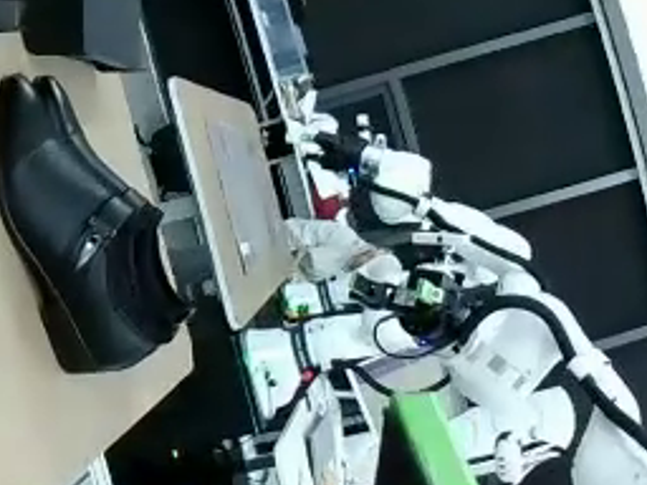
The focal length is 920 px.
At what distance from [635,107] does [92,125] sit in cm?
424.7

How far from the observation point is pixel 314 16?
16.731 ft

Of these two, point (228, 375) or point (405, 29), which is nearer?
point (228, 375)

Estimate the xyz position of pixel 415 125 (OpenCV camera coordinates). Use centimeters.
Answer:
(52.4, -64.4, 507.9)

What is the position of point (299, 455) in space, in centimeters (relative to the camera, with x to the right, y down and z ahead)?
(-5.1, 55.6, 235.6)

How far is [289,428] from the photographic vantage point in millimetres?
2304

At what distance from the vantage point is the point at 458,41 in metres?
4.979

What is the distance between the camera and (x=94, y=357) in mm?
756

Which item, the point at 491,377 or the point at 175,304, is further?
the point at 491,377

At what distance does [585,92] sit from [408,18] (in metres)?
1.067

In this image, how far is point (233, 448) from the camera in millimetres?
2160

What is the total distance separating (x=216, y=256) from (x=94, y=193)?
1253 mm

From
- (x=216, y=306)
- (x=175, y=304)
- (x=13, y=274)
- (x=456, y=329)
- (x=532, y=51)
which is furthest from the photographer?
(x=532, y=51)

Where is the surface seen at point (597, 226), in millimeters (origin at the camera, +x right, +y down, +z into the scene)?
(1528, -72, 4949)

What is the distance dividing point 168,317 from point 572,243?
444.7 cm

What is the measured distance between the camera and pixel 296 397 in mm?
2344

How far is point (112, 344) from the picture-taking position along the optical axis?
2.467ft

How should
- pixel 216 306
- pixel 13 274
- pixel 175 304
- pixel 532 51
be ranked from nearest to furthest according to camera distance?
pixel 13 274
pixel 175 304
pixel 216 306
pixel 532 51

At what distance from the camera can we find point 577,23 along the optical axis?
483.2 cm

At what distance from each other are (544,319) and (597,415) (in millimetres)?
162

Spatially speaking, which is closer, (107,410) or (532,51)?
(107,410)

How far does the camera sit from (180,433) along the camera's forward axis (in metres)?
2.150

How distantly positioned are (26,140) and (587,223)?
4.564 meters
